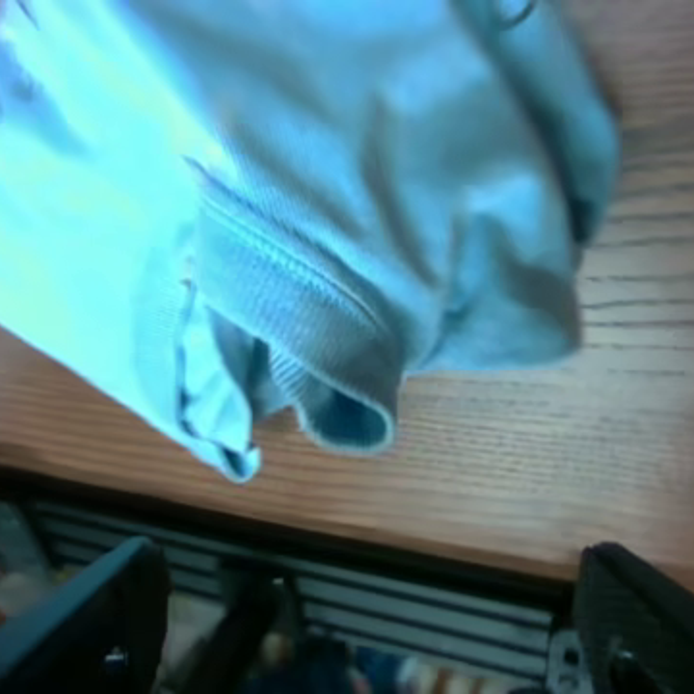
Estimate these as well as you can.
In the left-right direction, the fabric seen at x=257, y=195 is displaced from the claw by 2.5 centimeters left.
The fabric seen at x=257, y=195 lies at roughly 13.7 centimeters from the camera.
